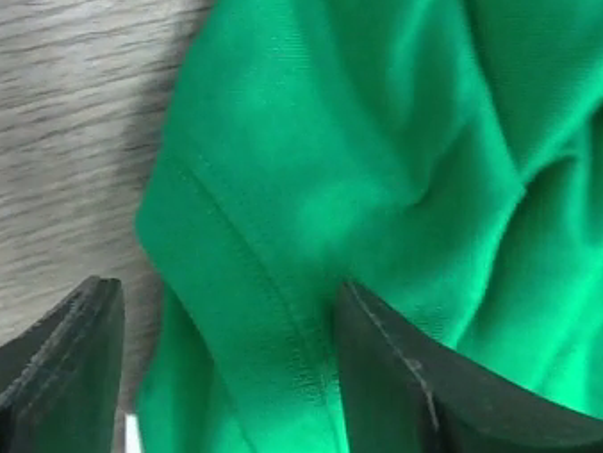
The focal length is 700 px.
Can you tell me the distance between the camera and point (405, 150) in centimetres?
14.8

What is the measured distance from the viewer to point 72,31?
0.479 feet

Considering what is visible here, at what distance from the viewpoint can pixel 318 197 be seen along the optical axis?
14.9cm

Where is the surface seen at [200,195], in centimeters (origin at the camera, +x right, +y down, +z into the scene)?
(-2.1, -0.7, 14.6)

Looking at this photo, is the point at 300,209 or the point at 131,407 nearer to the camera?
the point at 300,209

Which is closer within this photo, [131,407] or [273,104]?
[273,104]

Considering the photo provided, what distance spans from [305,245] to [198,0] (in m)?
0.06

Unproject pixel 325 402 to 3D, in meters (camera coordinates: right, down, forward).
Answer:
(0.005, 0.038, 0.153)

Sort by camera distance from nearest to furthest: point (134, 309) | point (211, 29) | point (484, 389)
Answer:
point (484, 389) → point (211, 29) → point (134, 309)

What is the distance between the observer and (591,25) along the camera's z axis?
130 mm

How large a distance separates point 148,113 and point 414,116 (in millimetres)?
60

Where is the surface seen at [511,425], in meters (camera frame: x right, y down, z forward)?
(0.022, 0.021, 0.076)

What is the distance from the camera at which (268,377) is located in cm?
15.0

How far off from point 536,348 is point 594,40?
62mm

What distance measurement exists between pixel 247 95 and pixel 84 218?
0.05 metres

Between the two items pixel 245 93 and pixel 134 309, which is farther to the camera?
pixel 134 309

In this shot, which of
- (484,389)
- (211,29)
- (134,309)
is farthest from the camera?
(134,309)

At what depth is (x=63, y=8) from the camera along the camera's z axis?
0.14 meters

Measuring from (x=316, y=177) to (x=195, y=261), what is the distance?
31 mm

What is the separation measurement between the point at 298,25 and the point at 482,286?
6.5 centimetres

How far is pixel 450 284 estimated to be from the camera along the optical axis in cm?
14.0

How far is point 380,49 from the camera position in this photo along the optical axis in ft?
0.48

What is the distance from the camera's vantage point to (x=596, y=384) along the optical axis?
0.651ft
